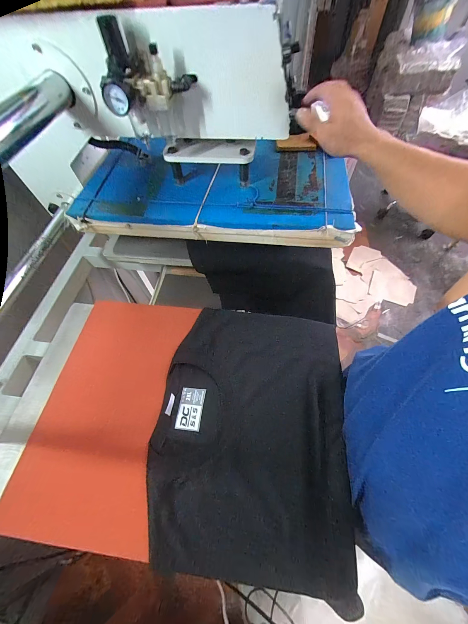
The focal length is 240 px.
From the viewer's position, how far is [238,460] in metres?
0.372

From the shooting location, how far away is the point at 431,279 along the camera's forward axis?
168.7 cm

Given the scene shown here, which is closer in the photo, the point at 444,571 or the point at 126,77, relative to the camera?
the point at 444,571

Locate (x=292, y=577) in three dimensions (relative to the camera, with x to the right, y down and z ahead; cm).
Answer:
(7.6, 34.9, 31.7)

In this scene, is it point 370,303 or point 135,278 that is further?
point 370,303

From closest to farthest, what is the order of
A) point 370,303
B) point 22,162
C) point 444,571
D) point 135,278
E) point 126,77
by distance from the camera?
point 444,571, point 126,77, point 22,162, point 135,278, point 370,303

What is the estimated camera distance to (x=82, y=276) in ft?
3.341

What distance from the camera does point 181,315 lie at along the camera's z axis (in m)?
0.511

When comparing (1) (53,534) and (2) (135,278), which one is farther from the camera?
(2) (135,278)

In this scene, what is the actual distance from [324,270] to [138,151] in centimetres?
52.6

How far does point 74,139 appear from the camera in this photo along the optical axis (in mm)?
500

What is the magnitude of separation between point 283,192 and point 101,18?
0.372 m

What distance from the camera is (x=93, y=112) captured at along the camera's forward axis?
456mm

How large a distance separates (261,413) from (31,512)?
371 mm

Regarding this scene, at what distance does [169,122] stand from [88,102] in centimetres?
15.5

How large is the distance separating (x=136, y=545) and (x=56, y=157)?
744 mm

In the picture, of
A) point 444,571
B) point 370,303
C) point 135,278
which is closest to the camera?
point 444,571

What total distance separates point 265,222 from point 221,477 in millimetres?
446

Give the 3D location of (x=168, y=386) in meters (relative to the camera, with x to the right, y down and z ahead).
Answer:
(-0.117, 0.133, 0.431)

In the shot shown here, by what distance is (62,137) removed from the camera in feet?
1.626

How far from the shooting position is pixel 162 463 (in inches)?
14.62

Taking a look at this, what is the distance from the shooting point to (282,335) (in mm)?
483

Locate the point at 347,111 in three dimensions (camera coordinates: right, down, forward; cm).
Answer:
(17.6, -31.0, 37.3)
